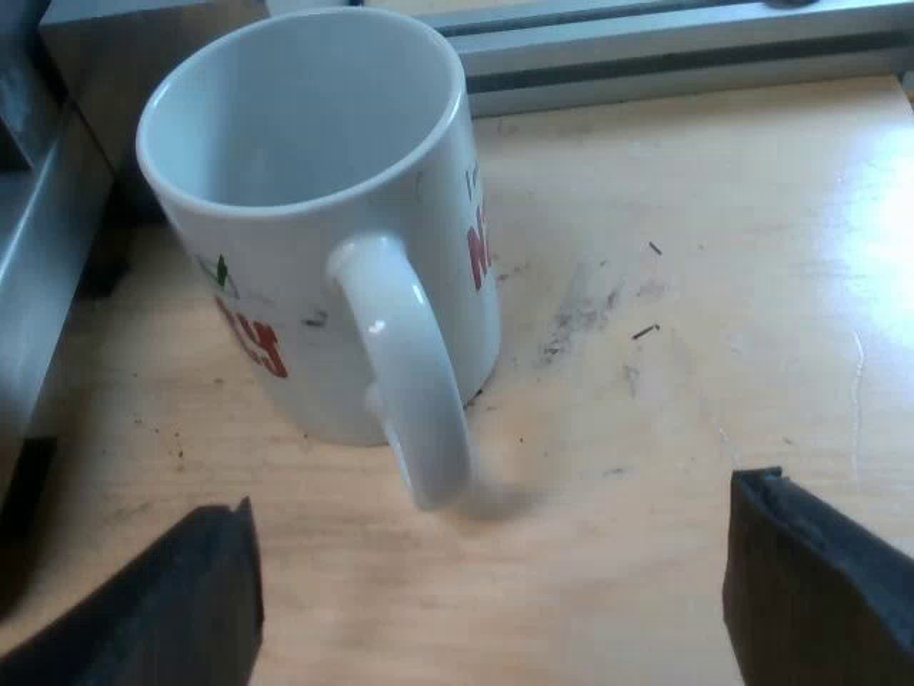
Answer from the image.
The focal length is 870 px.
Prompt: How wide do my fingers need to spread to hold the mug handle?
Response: 1.7 centimeters.

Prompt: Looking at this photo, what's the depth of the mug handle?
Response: 19.0 centimeters.

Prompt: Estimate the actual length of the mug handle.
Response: 6.6 centimeters.

